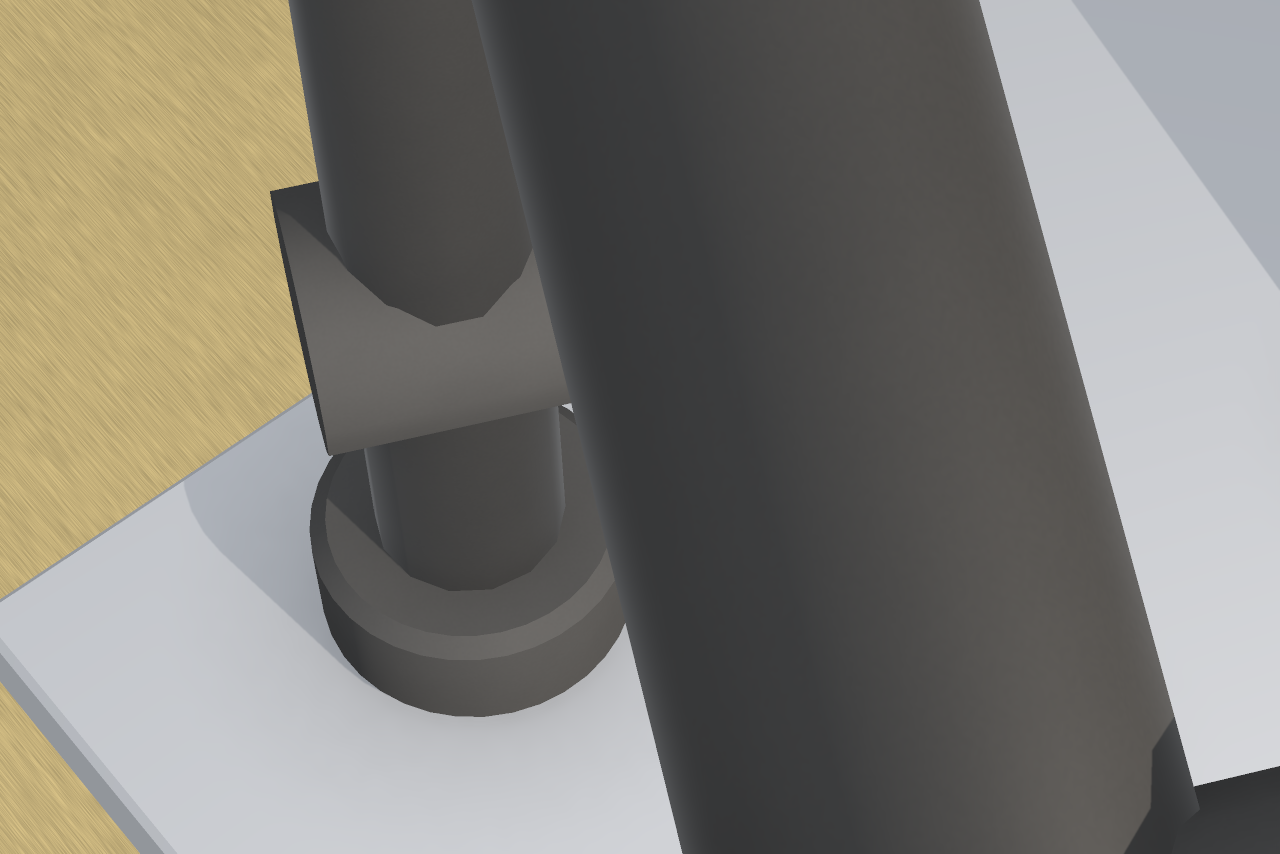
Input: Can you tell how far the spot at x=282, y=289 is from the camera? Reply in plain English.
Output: I'd say 194.9 cm.
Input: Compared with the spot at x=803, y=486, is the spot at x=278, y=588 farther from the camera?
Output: yes
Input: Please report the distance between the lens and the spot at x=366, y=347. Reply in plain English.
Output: Maybe 67.4 cm.
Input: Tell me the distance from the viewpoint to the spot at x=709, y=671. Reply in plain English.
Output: Close to 27.6 cm.
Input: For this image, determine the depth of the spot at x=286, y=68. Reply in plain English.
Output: It's roughly 203.9 cm from the lens.
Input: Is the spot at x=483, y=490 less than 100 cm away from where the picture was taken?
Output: yes
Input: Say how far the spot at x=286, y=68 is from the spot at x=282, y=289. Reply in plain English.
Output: Approximately 16.4 cm.
